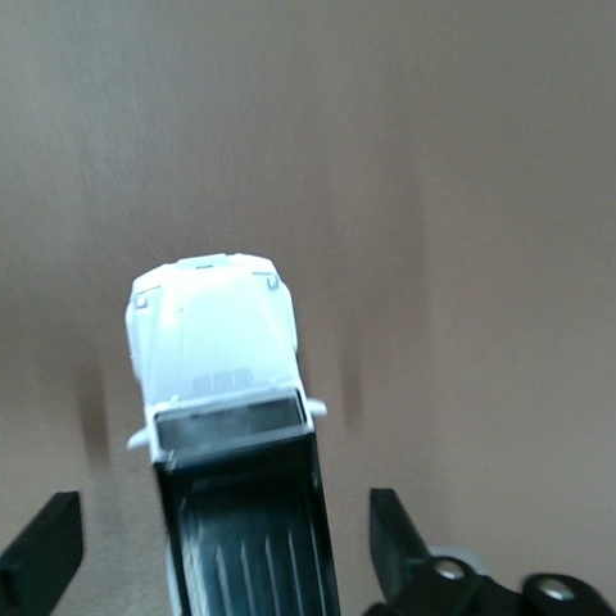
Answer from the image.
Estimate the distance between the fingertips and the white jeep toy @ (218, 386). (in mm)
57 millimeters
